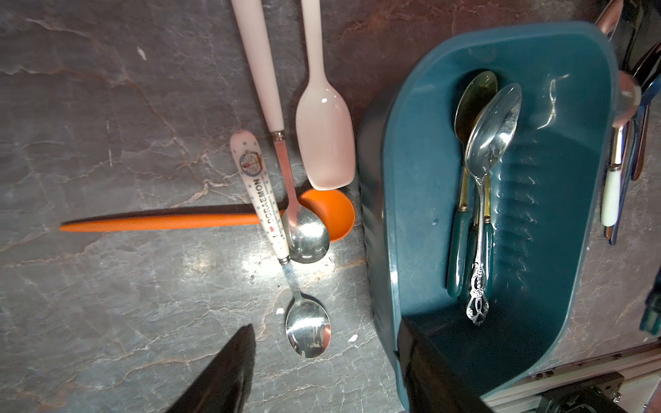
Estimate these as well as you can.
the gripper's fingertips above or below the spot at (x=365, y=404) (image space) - above
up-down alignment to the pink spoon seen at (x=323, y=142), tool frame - 5.4 centimeters up
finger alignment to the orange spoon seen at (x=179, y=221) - 9.4 centimeters to the left, then 1.3 centimeters up
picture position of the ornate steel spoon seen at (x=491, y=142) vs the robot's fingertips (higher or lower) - higher
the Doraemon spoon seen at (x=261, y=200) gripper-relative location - 4.0 centimeters to the left, then 2.7 centimeters up, then 6.4 centimeters forward
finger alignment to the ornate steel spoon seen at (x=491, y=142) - 12.9 centimeters to the right, then 4.7 centimeters up
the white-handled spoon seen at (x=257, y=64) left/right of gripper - left
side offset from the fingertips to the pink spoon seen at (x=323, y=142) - 0.3 centimeters to the left
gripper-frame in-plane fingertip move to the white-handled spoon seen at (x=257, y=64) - 4.0 centimeters to the left, then 9.5 centimeters up
